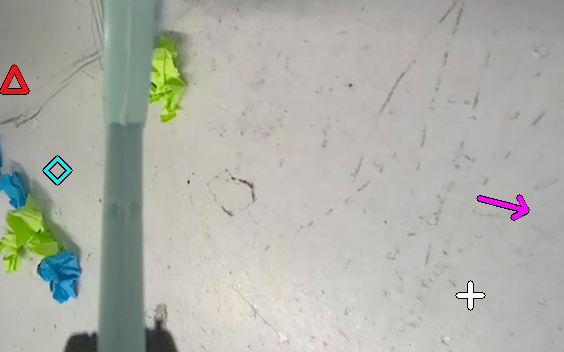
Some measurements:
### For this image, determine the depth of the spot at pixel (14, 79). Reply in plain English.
It's 0.299m away.

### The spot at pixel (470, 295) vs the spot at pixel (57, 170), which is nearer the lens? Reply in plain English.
I'd say the spot at pixel (470, 295).

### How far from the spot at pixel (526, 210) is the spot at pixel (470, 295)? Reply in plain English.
I'd say 0.035m.

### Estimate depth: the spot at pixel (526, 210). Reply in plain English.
Approximately 0.206m.

